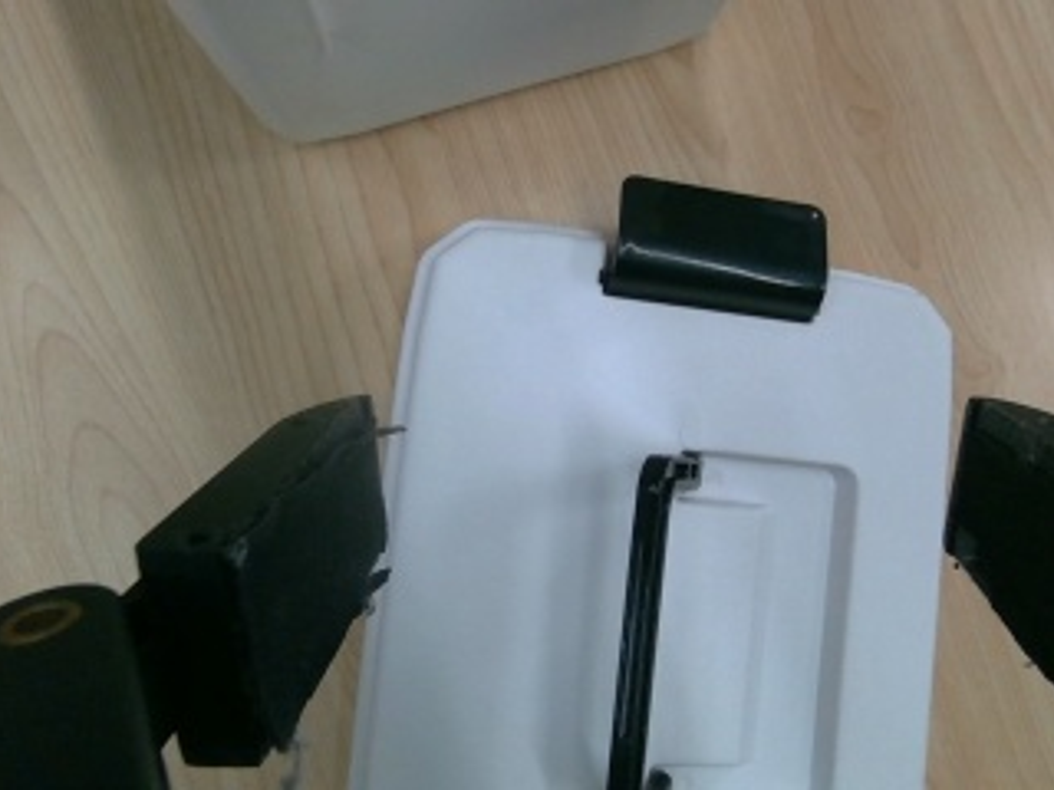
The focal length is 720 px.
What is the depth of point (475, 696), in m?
0.204
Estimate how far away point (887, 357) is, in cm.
23.1
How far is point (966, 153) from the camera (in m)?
0.272
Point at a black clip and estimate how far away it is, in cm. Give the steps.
Location: (716, 248)
Edge pixels: (620, 235), (825, 269)
Apparent span = sqrt((825 - 620)**2 + (269 - 235)**2) = 208 px
Actual span ~ 6.3 cm
Depth = focal length * actual span / apparent span = 720 * 6.3 / 208 = 21.8 cm
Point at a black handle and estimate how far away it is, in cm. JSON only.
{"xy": [643, 620], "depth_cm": 17.6}
